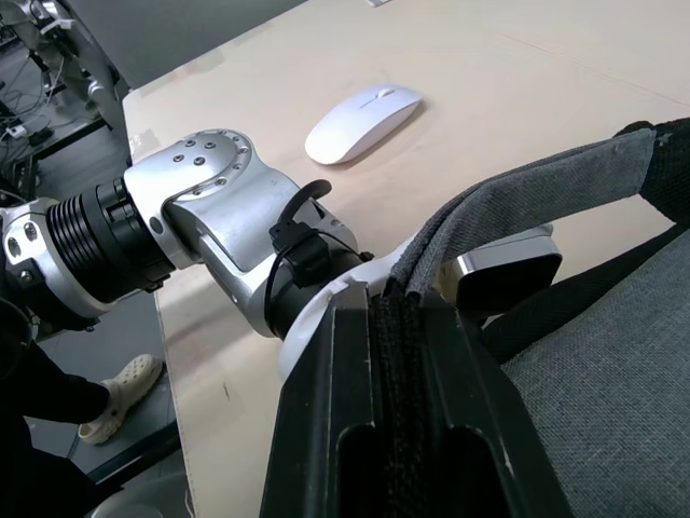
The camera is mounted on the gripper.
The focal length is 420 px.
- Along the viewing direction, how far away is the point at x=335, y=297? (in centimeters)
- 8.7 cm from the camera.
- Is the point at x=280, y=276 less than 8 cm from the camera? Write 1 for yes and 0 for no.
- 0
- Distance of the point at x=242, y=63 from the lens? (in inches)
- Maybe 22.9 in.
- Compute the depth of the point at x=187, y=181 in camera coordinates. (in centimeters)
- That's 20.0 cm.
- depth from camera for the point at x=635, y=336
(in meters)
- Roughly 0.117 m from the viewpoint.
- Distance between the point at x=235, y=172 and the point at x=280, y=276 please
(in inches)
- Best guess: 2.6 in.
